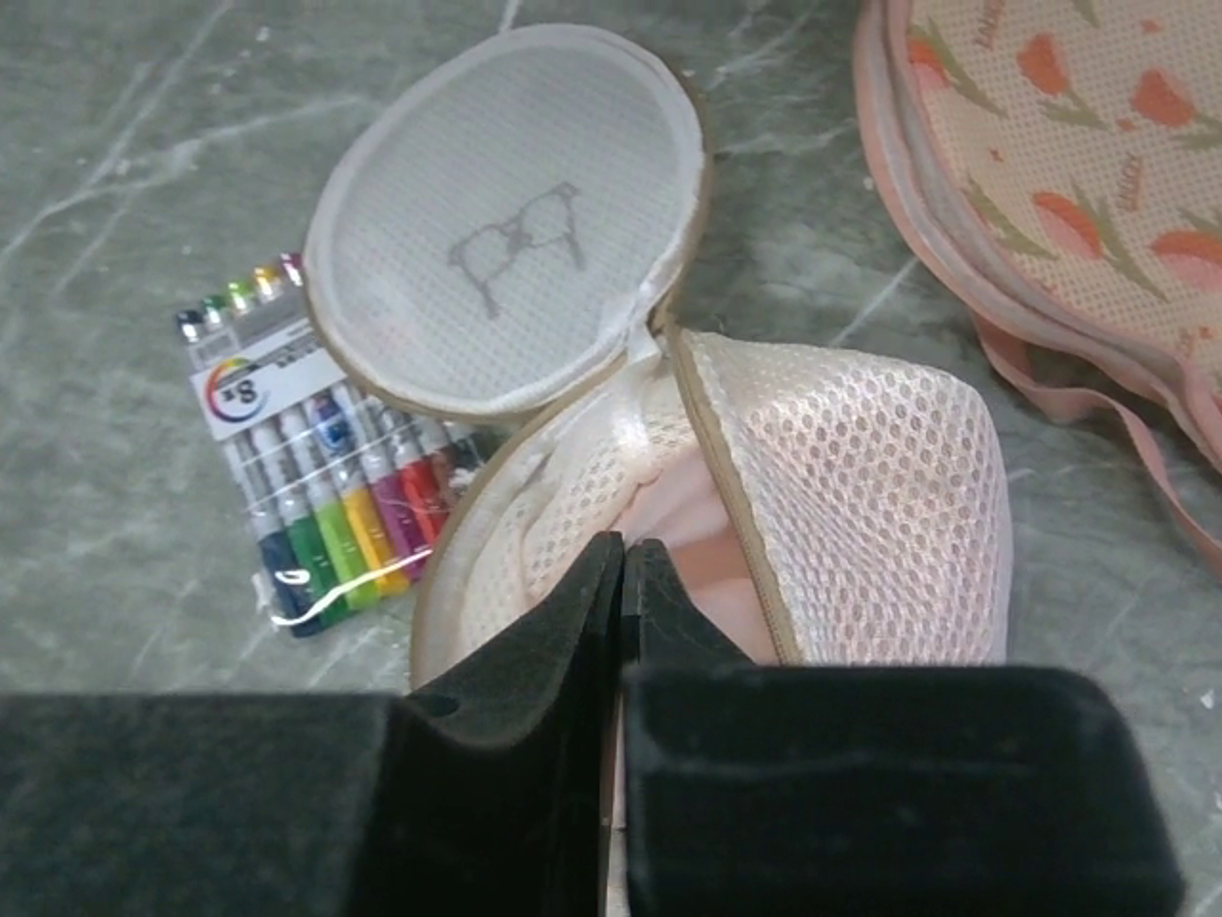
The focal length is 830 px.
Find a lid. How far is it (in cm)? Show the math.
Position in the image: (501, 234)
Opposite edges: (359, 379), (669, 69)
Apparent size = sqrt((669 - 359)^2 + (379 - 69)^2) = 438 px
Physical size ≈ 15.8 cm
Distance = focal length * physical size / apparent size = 830 * 15.8 / 438 = 29.9 cm
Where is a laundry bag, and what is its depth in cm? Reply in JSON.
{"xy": [1165, 167], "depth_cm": 28.7}
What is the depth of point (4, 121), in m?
0.36
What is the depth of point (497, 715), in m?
0.07
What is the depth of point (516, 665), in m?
0.09
